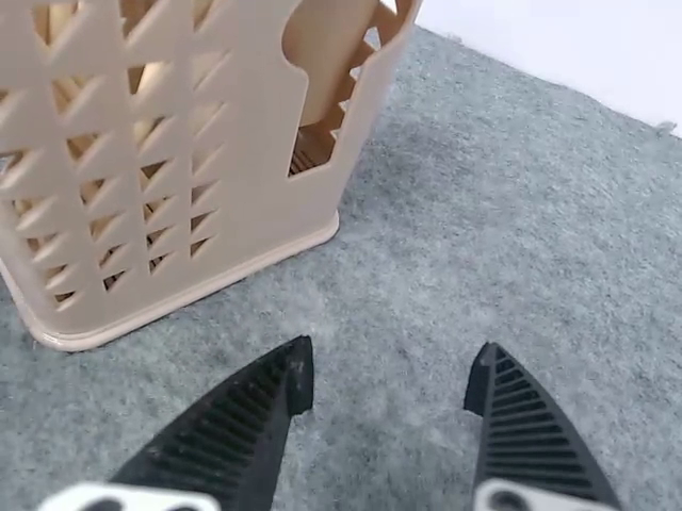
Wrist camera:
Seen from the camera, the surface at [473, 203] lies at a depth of 26.1 centimeters.
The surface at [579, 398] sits 21.2 centimeters from the camera.
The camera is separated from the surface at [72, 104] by 11.0 centimeters.
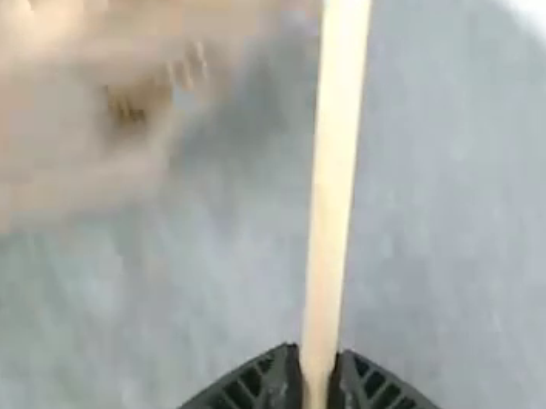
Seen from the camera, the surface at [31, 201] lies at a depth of 31.1 centimeters.
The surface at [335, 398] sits 12.6 centimeters from the camera.
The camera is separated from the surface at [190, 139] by 34.5 centimeters.
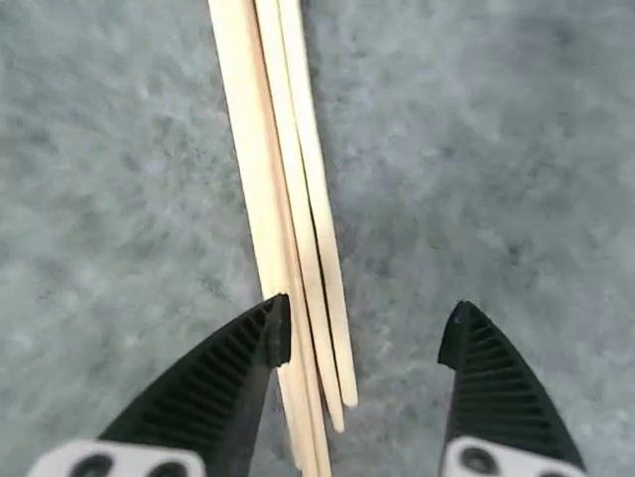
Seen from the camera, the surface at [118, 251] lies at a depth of 13.9 centimeters.
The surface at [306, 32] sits 12.5 centimeters from the camera.
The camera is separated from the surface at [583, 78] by 13.9 centimeters.
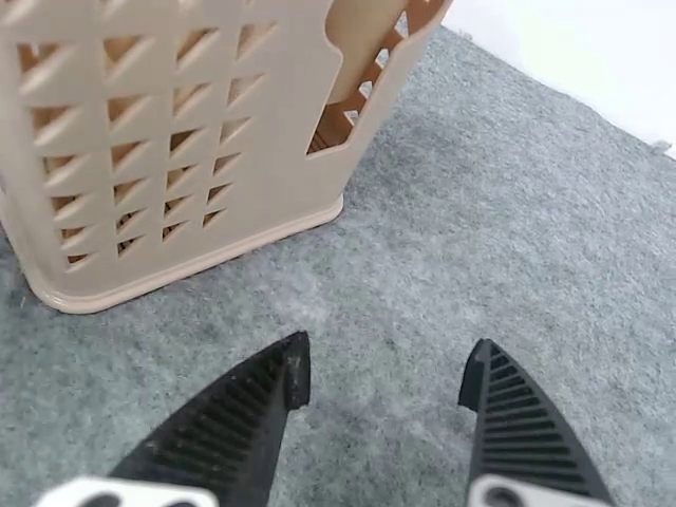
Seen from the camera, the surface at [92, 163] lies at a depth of 12.6 centimeters.
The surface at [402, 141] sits 27.4 centimeters from the camera.
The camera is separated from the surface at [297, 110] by 15.9 centimeters.
